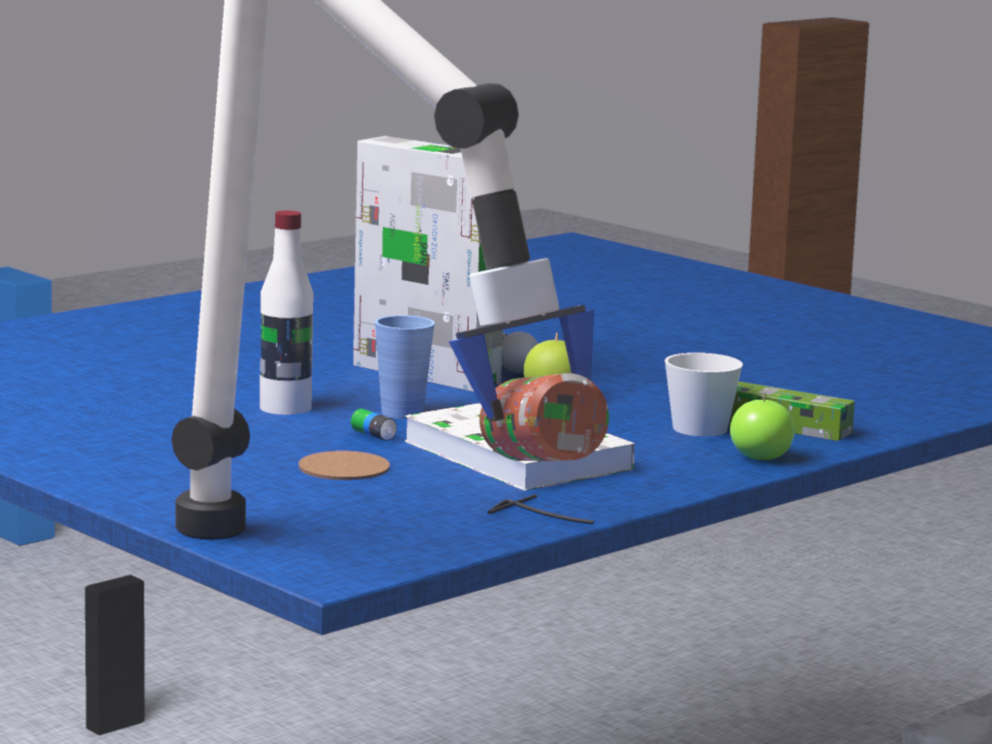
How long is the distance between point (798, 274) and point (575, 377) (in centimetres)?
379.3

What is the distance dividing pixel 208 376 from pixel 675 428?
2.223 ft

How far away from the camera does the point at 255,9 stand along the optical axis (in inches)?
90.11

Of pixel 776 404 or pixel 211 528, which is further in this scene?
pixel 776 404

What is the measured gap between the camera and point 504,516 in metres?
2.527

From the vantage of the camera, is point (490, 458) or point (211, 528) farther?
point (490, 458)

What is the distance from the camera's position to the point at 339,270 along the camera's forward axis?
3656 millimetres

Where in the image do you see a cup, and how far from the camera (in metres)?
(403, 363), 2.853 metres

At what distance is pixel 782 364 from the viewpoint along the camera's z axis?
3187 millimetres

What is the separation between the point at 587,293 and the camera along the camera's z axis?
356.4 cm

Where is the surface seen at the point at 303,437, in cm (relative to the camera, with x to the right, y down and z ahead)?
(-21.5, 7.3, 278.7)

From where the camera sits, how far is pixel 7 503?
5.239m

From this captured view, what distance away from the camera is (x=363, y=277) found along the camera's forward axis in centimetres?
307.4

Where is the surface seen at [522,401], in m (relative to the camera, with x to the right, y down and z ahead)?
(0.023, 0.026, 2.158)

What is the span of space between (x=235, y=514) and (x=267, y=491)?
158mm

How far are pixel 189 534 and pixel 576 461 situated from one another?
1.487ft

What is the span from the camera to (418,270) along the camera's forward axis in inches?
118.90

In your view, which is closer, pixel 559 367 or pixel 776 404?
pixel 776 404
